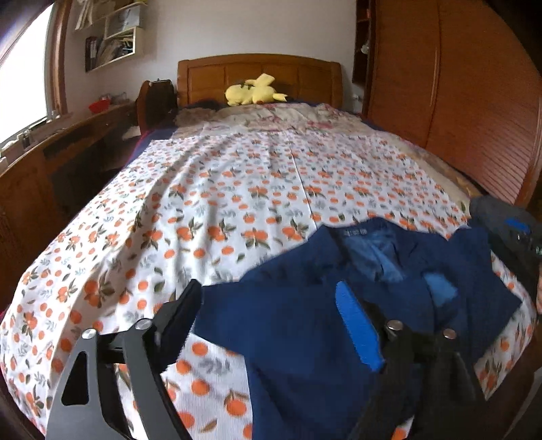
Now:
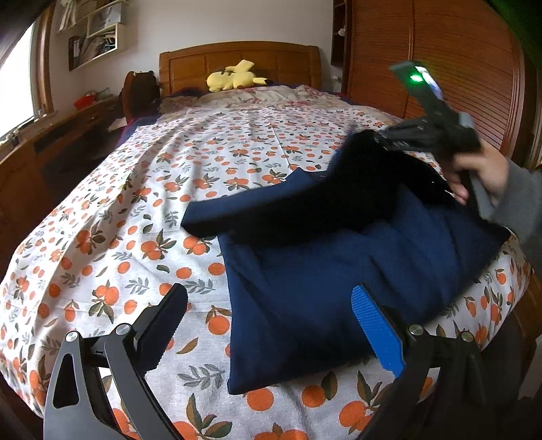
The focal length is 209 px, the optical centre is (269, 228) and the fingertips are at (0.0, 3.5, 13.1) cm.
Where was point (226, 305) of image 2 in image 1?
[243, 389]
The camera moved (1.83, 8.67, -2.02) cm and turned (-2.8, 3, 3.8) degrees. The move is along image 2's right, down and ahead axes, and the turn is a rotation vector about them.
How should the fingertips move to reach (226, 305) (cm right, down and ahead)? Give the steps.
Match in image 1: (243, 389)
Lens distortion: too large to triangulate
Depth by eye ≈ 19.9 cm
Right of the camera ≈ -4.5 cm
Down from the camera ≈ 7.9 cm
Offset = (right, down, depth) − fingertips = (-4.5, 7.9, 19.9) − (0.0, 3.5, 13.1) = (-4.5, 4.4, 6.8) cm
Between the fingers? no
